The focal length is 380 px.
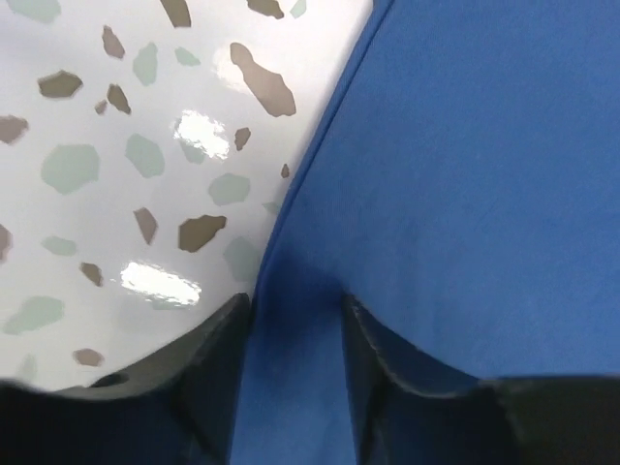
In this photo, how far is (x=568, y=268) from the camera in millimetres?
165

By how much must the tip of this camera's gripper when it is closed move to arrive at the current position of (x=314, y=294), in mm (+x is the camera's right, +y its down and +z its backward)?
(7, -1, -5)

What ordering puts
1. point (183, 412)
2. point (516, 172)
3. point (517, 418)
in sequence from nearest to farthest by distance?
point (517, 418)
point (183, 412)
point (516, 172)

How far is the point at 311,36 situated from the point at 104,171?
0.090 metres

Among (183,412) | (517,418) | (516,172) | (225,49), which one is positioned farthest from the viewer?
(516,172)

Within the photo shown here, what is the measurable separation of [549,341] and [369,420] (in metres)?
0.137

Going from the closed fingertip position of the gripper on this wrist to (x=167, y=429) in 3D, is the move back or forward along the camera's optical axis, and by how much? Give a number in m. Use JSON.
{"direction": "back", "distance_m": 0.090}

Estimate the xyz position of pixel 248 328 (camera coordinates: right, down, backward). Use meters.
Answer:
(-0.026, 0.036, -0.144)

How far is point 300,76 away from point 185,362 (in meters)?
0.105

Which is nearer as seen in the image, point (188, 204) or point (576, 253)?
point (188, 204)

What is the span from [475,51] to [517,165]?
0.048 m

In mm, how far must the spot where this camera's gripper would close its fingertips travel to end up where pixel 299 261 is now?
15

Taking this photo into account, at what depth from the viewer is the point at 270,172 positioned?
0.470ft

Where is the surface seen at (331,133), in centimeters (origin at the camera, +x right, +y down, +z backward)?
(0.6, -3.8, -14.1)

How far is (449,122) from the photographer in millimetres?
146

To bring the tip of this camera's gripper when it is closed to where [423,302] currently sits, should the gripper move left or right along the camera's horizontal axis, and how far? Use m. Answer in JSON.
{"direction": "right", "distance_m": 0.054}

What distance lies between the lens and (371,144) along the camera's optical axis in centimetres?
14.4

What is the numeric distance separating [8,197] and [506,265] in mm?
196

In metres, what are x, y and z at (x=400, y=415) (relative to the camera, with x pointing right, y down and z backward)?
(0.011, 0.024, -0.051)

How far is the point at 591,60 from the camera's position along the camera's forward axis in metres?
0.146

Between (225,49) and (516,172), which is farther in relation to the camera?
(516,172)

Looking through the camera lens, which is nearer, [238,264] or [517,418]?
[517,418]

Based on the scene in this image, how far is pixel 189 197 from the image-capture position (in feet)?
0.464

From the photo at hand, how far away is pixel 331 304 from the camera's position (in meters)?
0.156

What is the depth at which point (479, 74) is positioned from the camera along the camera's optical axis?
0.143 metres

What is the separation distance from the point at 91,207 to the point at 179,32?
7.0cm

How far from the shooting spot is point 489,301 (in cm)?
16.4
